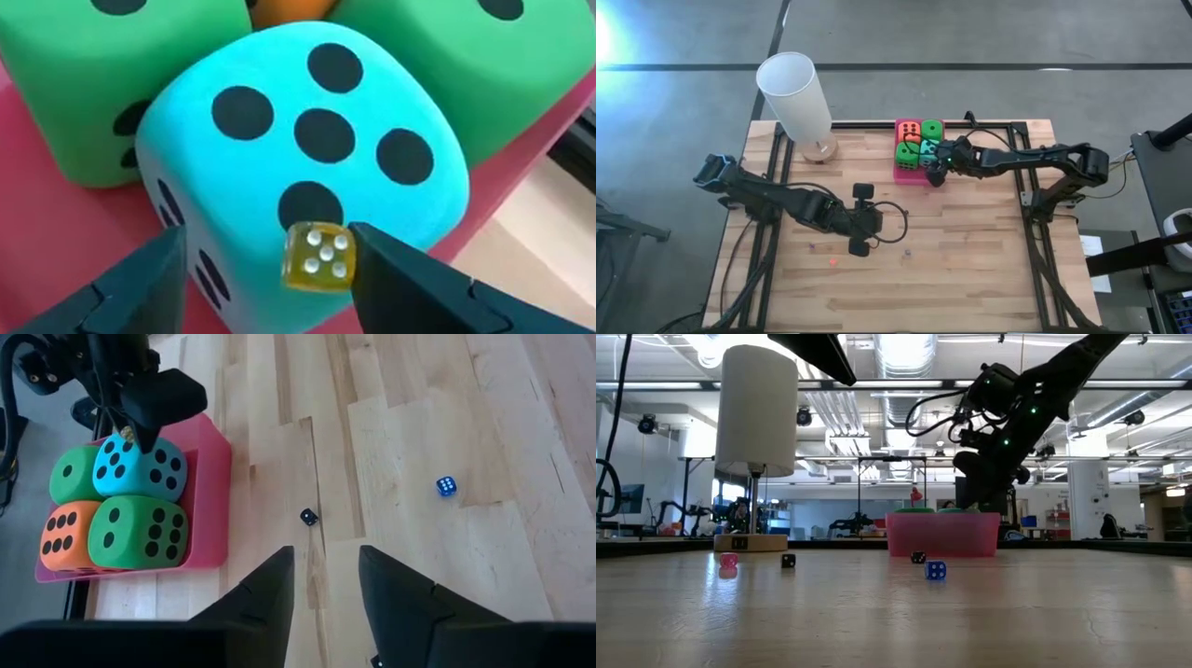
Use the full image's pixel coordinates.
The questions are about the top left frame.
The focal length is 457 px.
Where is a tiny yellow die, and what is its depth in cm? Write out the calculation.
Position in the image: (319, 259)
Edges: (317, 291), (323, 221)
Apparent size = √((323 - 317)² + (291 - 221)²) = 70 px
Real size ≈ 1.5 cm
Distance from the camera = focal length × real size / apparent size = 457 × 1.5 / 70 = 9.8 cm
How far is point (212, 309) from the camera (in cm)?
18.0
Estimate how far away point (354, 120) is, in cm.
12.8
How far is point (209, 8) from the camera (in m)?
0.139
